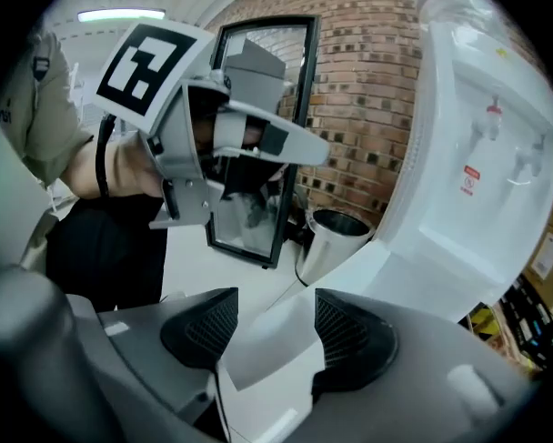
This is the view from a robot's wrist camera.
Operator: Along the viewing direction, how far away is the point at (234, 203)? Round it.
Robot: 55 cm.
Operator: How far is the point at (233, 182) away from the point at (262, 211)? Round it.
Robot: 38 cm.
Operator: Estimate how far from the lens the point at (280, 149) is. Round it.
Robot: 11 cm.
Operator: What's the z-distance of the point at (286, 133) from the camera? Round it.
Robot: 10 cm.
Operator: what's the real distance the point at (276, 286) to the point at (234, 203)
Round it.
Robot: 39 cm.
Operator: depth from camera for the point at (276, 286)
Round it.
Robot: 54 cm.
